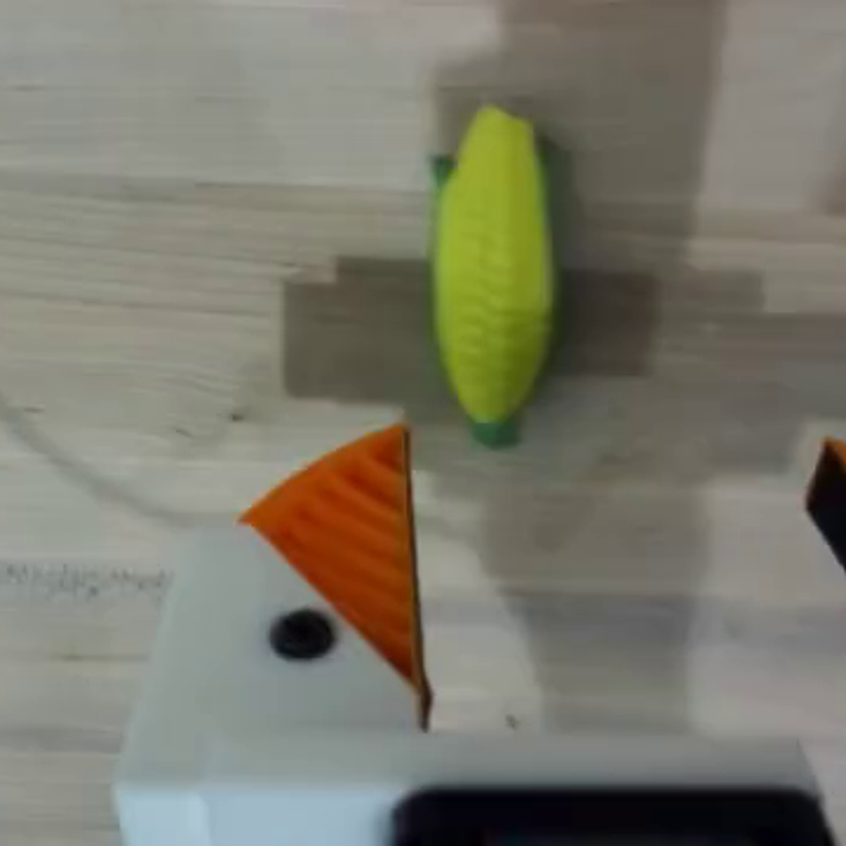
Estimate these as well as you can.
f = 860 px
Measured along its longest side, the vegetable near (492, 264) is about 3.7 inches.
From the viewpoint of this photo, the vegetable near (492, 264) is 9.0 inches away.
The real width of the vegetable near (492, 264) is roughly 1.3 inches.
